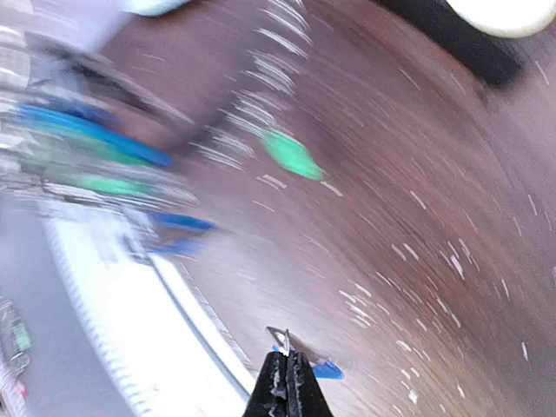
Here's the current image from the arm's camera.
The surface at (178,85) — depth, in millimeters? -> 339 millimeters.
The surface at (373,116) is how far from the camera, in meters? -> 0.258 meters.
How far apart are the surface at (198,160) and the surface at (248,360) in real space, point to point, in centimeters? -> 20.4 centimeters.
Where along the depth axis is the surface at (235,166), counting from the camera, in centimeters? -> 28.5 centimeters.
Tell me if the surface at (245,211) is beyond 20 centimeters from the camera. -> Yep.
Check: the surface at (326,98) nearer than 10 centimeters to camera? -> Nope.
